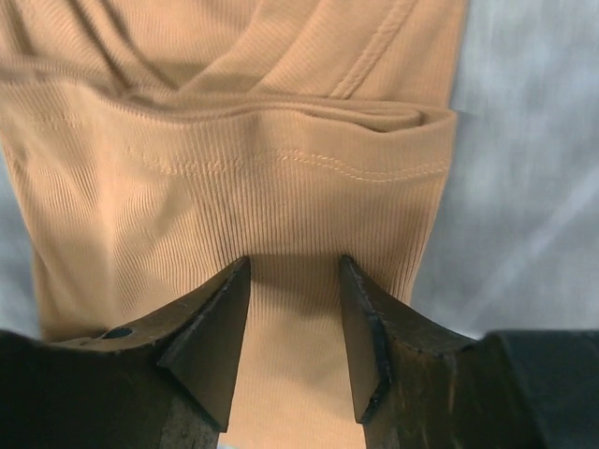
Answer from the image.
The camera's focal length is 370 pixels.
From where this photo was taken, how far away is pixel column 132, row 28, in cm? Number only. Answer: 13.9
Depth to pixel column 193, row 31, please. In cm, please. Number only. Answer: 13.2
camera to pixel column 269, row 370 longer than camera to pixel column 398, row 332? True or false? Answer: true
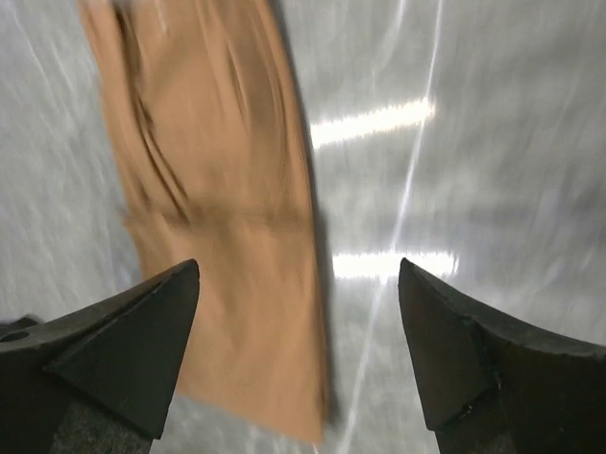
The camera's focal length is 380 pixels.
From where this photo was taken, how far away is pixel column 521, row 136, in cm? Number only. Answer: 18.0
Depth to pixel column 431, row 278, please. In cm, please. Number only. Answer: 12.1
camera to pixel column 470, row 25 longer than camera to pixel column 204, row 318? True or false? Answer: false
